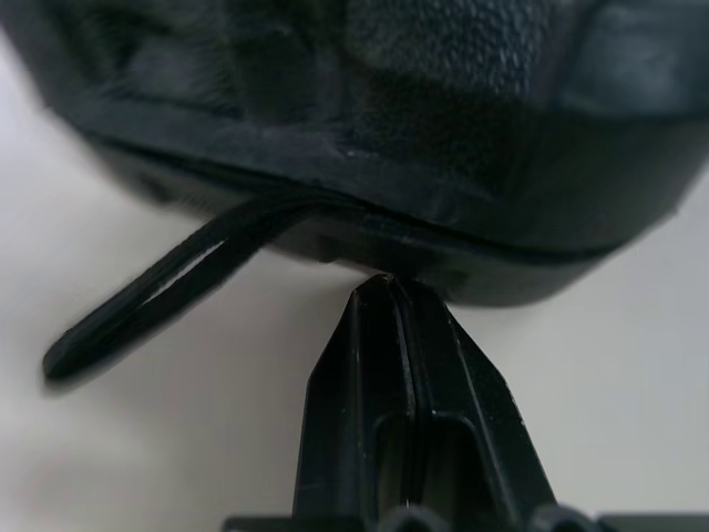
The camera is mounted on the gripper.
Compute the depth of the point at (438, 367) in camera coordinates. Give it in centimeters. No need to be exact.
About 6 cm.
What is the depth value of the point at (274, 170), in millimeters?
About 63 mm.
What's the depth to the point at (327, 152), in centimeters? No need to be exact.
About 6 cm.
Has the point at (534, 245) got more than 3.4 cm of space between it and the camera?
Yes.
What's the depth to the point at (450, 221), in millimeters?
About 64 mm.
